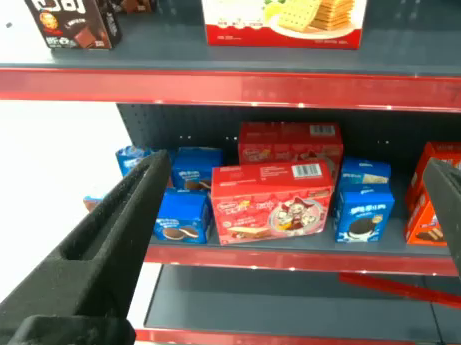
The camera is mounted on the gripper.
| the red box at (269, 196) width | 15.6 centimeters |
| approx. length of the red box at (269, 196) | 22.4 centimeters |
